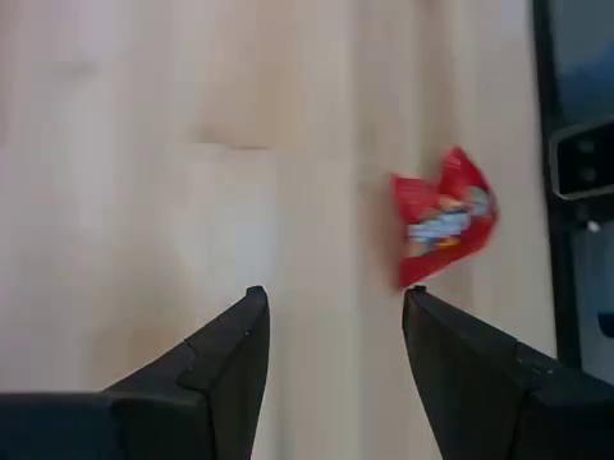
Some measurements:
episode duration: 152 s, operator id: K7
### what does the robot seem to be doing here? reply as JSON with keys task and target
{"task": "pick up", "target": "small red packet"}

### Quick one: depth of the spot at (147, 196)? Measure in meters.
0.202 m

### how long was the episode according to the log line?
152 s

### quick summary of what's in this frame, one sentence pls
A black two-fingered gripper is open above a light wood-look surface with a small shiny red packet on it, and some dark equipment is along the right edge.

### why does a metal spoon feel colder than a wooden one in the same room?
Metal conducts heat away from your hand faster than wood does.

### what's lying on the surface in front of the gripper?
A small red packet is lying on the wood-look surface.

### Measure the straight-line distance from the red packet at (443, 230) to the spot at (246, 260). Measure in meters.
0.111 m

